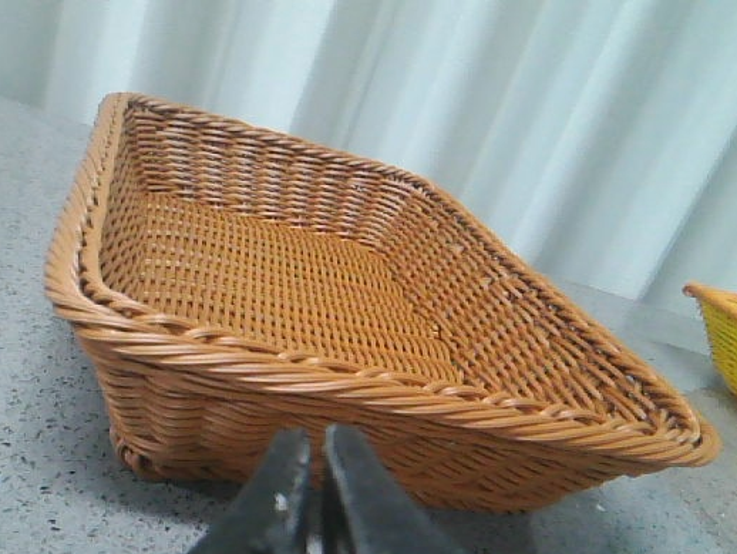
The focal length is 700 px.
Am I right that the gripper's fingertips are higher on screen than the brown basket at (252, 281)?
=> no
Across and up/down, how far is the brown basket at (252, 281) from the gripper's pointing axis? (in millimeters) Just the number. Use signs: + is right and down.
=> (-30, 44)
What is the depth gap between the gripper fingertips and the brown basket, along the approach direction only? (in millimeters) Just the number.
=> 262
